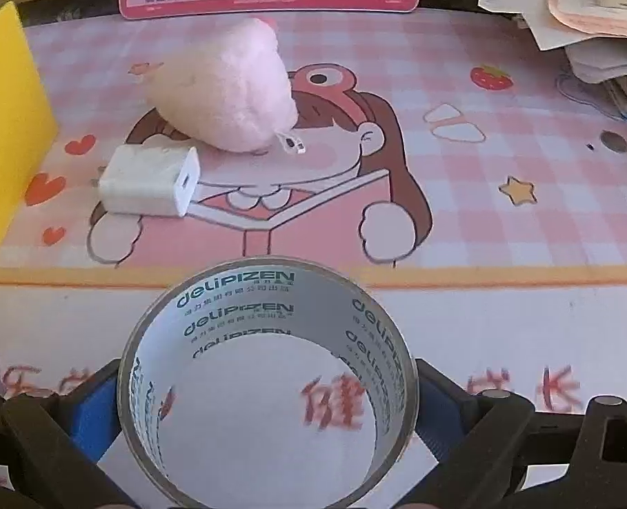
I want to know how far point x=519, y=140 is from the camera. Use a full sentence.
From the viewpoint of this photo, point x=519, y=140 is 34.8 cm away.
Please report the distance between the lens and point x=185, y=139. Use a full sentence.
The z-distance from the camera to point x=185, y=139 is 35.1 cm.
Find the real distance, not the image one, between the tape roll located at x=267, y=378 and point x=519, y=140. Use a full sentence.
The segment joining the tape roll located at x=267, y=378 and point x=519, y=140 has a length of 24.8 cm.
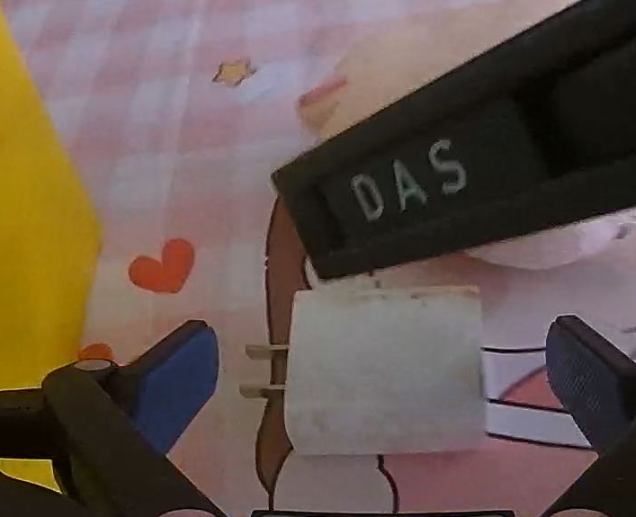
I want to know how far point x=250, y=504 is from the camera. Use a full sentence.
From the viewpoint of this photo, point x=250, y=504 is 17.5 cm away.
Please report the distance between the lens and the white charger plug located at x=385, y=370. Use a full sentence.
The z-distance from the camera to the white charger plug located at x=385, y=370 is 16.5 cm.
Find the real distance, not the image one, between point x=309, y=209 and the white charger plug located at x=385, y=370. Use a full sentence.
The segment joining point x=309, y=209 and the white charger plug located at x=385, y=370 has a length of 8.7 cm.
